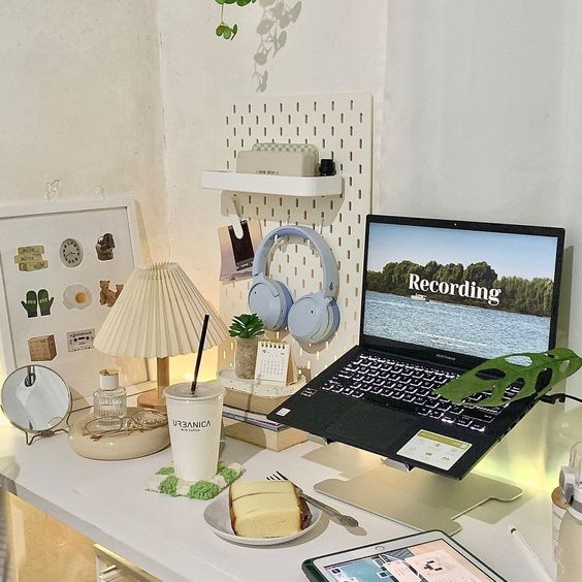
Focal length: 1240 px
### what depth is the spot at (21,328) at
2.13 meters.

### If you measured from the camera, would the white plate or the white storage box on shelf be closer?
The white plate.

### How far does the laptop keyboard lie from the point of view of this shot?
1.84 meters.

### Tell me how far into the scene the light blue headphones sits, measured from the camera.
2.10 meters.

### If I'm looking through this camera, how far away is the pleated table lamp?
2.06 meters.

